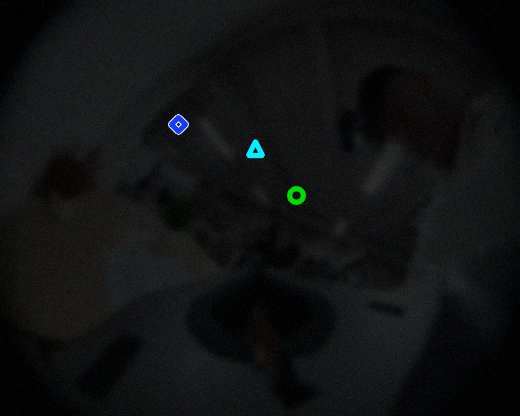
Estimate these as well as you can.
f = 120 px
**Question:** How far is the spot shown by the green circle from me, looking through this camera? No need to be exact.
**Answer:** 437 cm

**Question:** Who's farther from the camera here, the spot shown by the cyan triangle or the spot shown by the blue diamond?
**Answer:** the spot shown by the blue diamond

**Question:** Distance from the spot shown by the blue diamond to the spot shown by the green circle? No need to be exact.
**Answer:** 532 cm

